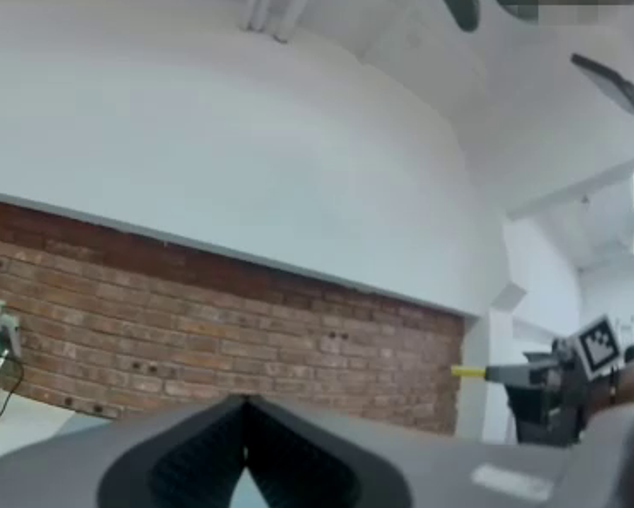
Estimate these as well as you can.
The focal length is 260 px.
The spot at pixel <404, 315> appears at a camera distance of 1.42 m.
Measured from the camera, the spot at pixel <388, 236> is 1.28 m away.
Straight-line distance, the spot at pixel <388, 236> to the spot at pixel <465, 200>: 1.03 m.
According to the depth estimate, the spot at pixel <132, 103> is 0.74 m from the camera.
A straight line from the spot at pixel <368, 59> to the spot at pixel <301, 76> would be 0.81 m long.
